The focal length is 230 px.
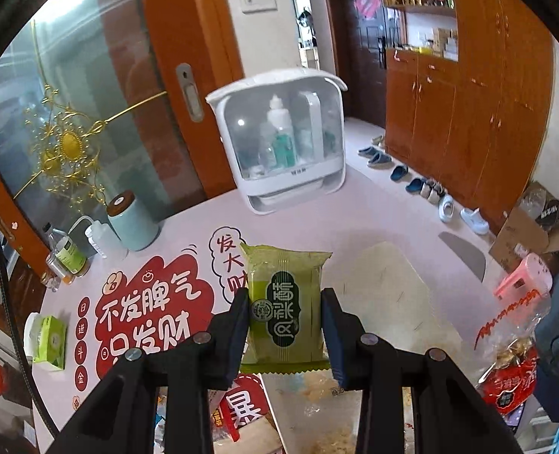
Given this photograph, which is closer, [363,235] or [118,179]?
[363,235]

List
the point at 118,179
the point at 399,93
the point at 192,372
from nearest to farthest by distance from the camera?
the point at 192,372
the point at 118,179
the point at 399,93

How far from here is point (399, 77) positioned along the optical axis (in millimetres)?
1437

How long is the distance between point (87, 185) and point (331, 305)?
69.4 cm

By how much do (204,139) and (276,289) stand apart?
55.0cm

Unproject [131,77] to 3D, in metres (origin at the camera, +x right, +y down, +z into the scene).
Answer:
(-0.357, -0.366, 0.390)

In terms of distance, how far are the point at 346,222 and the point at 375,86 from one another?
266.5 centimetres

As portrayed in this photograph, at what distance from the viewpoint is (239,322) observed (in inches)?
3.58

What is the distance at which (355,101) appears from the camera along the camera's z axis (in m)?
2.770

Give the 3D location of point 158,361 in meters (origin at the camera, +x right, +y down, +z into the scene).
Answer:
(-0.046, 0.049, 0.068)

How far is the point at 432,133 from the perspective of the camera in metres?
1.432

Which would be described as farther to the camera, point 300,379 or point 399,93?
point 399,93

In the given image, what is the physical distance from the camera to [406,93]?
1.474m

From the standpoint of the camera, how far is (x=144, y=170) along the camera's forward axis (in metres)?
0.564

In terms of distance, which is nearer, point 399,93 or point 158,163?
point 158,163

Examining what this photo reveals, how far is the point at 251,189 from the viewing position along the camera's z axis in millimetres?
477

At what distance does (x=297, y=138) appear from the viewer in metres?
0.468

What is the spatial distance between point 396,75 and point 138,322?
2.201m

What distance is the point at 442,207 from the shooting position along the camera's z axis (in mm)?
1380

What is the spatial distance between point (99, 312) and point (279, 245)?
1.557 ft

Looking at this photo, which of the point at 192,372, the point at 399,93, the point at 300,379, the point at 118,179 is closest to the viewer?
the point at 192,372

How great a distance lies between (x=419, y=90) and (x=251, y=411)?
2047mm

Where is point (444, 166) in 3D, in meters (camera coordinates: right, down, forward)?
(1.304, -0.493, 1.465)
